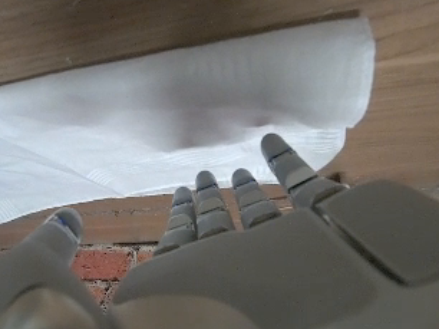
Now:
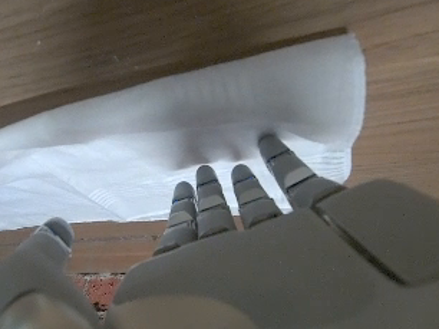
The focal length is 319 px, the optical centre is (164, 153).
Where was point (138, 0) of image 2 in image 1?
[88, 13]
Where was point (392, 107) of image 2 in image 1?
hidden
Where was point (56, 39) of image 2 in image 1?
[10, 42]
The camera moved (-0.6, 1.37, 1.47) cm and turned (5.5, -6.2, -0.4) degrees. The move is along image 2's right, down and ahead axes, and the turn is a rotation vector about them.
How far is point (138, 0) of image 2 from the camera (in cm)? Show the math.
Same point in image 1: (88, 13)
Lens distortion: small, but non-square pixels can throw off triangulation
Depth ≈ 12.0 cm
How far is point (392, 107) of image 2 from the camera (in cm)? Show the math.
Same point in image 1: hidden, so can't triangulate
Depth ≈ 16.5 cm
